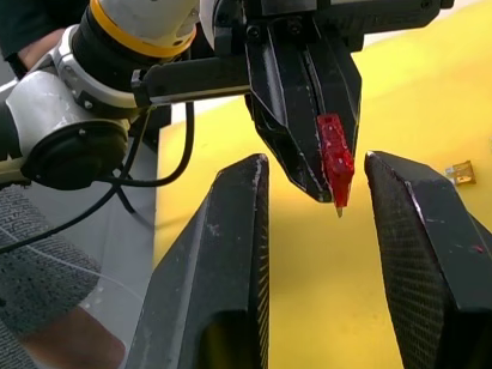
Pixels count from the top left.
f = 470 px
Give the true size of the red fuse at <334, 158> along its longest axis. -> 2.4 centimetres end to end.
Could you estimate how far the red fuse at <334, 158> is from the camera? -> It's roughly 10.7 centimetres from the lens.
